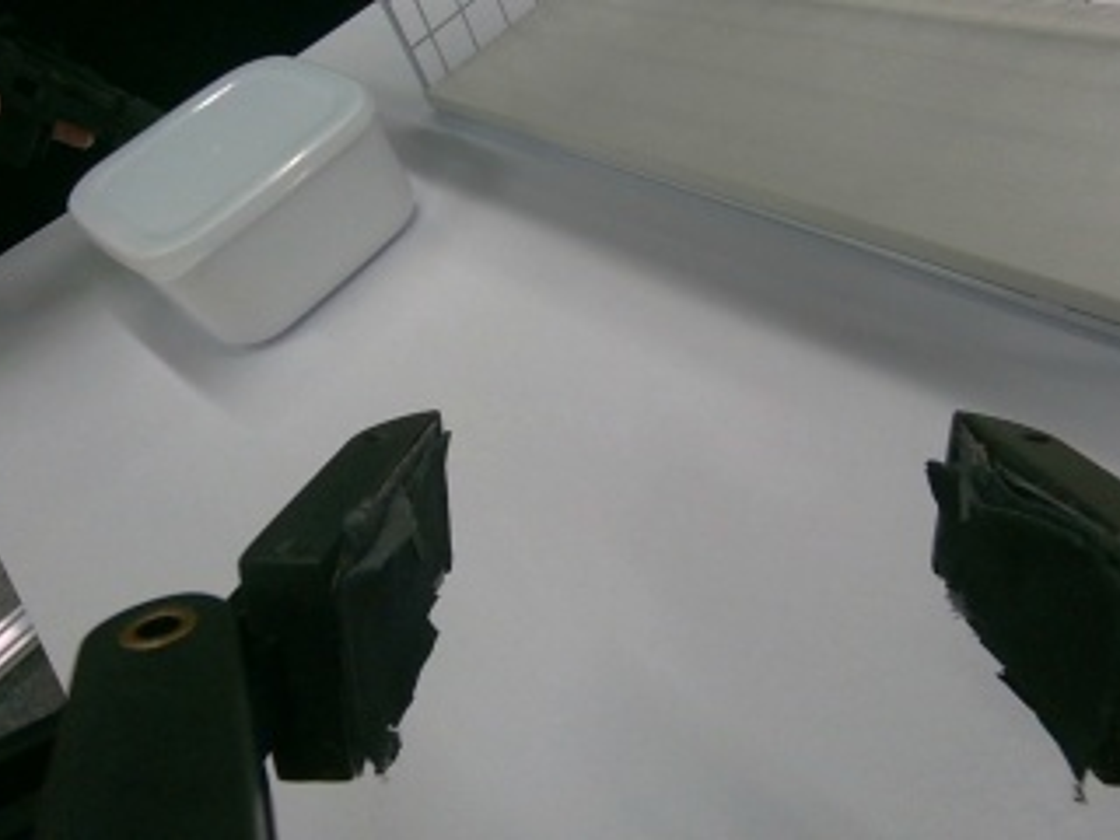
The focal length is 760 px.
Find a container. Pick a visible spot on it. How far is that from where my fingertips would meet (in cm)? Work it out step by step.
Where the fingertips would meet: pixel (688, 463), depth ≈ 11.2 cm
Container: pixel (246, 187), depth ≈ 30.2 cm
Ahead = object depth − fingertip depth = 30.2 − 11.2 = 19.0 cm
Right of the fingertips ≈ -16.1 cm
Down from the fingertips ≈ -9.9 cm
Distance = √(ahead² + right² + down²) = √(19.0² + (-16.1)² + (-9.9)²) = 26.8 cm
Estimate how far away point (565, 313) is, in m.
0.303
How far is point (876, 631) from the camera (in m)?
0.202
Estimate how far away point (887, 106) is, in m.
0.305
